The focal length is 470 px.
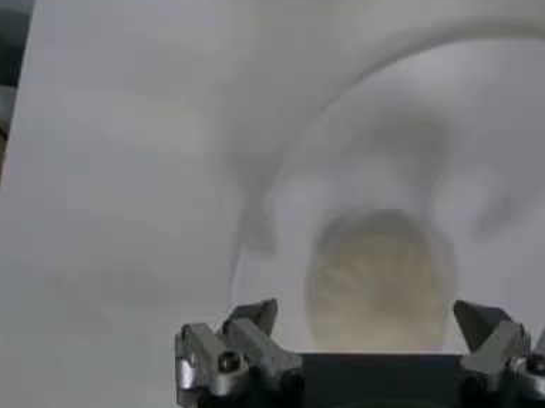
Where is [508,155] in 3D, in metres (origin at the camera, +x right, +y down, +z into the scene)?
(0.144, -0.029, 0.265)

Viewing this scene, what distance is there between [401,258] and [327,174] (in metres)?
0.068

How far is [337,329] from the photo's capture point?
0.907ft

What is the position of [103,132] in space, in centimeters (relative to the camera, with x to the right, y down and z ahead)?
(-9.8, -4.2, 29.4)

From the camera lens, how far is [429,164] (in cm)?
26.9

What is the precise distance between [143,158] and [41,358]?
13.1 cm

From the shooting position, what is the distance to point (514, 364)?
144 mm

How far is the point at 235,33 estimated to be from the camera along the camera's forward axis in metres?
0.288

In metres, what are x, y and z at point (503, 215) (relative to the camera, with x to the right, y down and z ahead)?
(0.141, 0.007, 0.267)

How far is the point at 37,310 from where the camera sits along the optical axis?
11.65 inches

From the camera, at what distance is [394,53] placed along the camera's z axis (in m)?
0.279

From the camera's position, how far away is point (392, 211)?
10.74 inches

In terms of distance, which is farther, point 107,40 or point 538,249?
point 107,40

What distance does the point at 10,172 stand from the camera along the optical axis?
298mm

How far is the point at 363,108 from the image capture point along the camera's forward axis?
0.862 ft

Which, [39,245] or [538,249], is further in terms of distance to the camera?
[39,245]

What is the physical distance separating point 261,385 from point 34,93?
236 mm

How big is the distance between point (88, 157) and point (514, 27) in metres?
0.272

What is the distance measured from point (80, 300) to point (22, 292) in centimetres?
3.4

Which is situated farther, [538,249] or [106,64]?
[106,64]

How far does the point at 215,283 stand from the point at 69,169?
0.359ft
